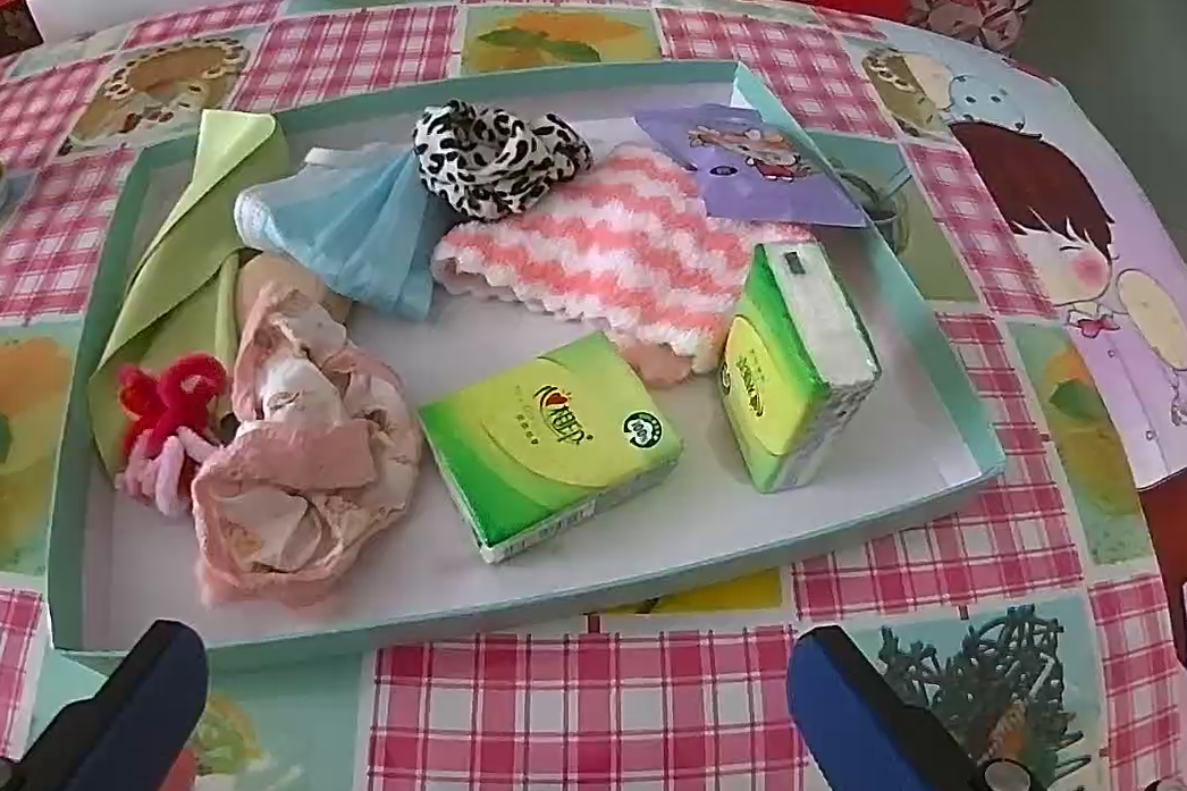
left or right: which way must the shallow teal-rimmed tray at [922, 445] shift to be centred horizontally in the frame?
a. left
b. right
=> a
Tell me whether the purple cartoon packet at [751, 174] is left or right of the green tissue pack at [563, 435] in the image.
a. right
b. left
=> a
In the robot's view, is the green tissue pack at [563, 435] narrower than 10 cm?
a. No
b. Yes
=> b
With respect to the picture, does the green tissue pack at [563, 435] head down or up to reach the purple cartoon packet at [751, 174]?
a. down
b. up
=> b
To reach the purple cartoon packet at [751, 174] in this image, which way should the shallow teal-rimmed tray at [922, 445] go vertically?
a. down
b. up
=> b
